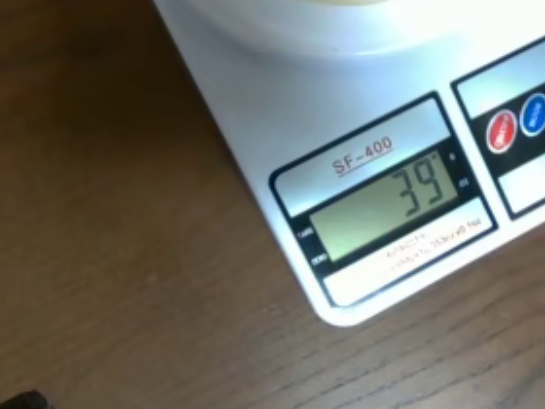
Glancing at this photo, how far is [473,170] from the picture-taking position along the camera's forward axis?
0.731ft

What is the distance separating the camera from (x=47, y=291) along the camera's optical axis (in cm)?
24.0

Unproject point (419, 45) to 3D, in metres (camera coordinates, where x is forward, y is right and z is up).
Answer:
(0.216, 0.051, 0.055)

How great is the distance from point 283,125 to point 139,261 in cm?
7.4

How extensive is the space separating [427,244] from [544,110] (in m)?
0.07

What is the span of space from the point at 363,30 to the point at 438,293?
10.3 cm

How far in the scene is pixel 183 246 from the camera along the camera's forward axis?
240mm

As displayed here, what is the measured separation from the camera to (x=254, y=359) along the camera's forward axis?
0.24 m

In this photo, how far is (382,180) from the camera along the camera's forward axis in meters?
0.22

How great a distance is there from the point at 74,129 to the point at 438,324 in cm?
15.4

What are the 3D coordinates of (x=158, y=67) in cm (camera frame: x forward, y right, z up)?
(24.4, -4.1, 5.1)

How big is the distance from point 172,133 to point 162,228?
35 mm

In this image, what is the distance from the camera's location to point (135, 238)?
24.1 cm

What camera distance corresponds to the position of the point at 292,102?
219 mm

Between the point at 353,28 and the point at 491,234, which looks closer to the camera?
the point at 353,28

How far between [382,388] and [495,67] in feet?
0.42

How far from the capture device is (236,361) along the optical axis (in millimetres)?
238

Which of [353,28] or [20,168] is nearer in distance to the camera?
[353,28]

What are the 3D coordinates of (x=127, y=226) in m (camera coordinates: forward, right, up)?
(0.241, -0.052, -0.008)

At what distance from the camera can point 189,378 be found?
0.24 m
